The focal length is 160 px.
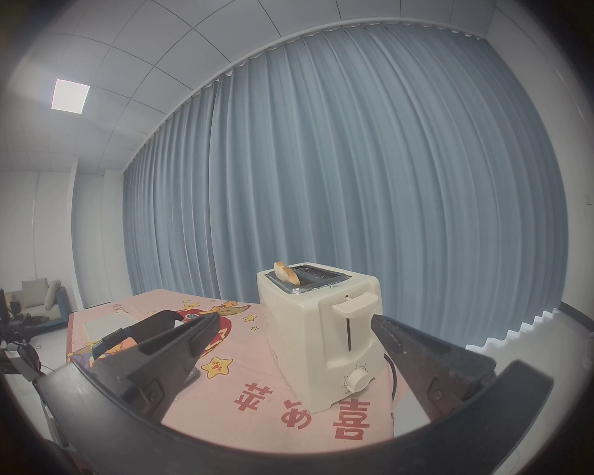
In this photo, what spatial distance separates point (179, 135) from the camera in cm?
143.5

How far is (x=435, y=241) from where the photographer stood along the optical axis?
0.723 metres

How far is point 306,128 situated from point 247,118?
1.657 ft

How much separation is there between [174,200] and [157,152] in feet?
3.436

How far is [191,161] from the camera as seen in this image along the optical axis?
1.293m

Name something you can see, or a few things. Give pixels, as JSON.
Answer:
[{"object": "light sofa", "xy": [40, 291]}]

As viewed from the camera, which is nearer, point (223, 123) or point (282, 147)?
point (282, 147)

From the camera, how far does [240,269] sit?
3.769 ft

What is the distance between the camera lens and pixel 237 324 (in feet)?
1.284

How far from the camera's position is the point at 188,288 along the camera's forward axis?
1459mm

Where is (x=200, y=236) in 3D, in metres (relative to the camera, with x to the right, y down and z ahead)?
(-0.841, -0.007, 1.276)

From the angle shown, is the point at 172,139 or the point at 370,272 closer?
the point at 370,272

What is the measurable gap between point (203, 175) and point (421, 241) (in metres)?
1.673

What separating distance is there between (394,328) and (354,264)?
2.785ft

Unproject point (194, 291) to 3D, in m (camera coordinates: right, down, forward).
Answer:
(-1.035, 0.551, 1.407)

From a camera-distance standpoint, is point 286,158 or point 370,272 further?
point 286,158

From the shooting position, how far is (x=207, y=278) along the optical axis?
1286 millimetres

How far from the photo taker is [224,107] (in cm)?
117.3
